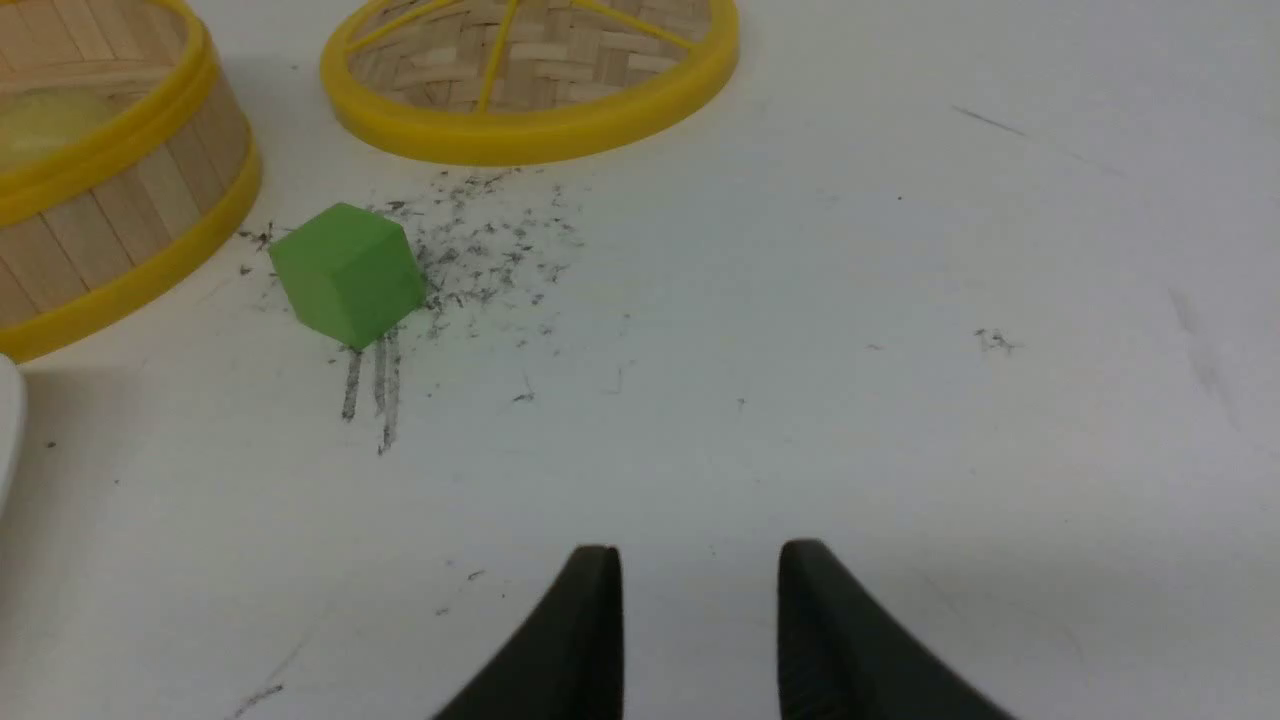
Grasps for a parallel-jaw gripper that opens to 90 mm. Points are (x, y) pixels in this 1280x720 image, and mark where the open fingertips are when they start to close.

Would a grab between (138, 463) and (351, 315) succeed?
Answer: No

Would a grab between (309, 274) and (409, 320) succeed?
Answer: Yes

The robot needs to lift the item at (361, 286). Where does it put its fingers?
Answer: [[235, 345], [424, 233]]

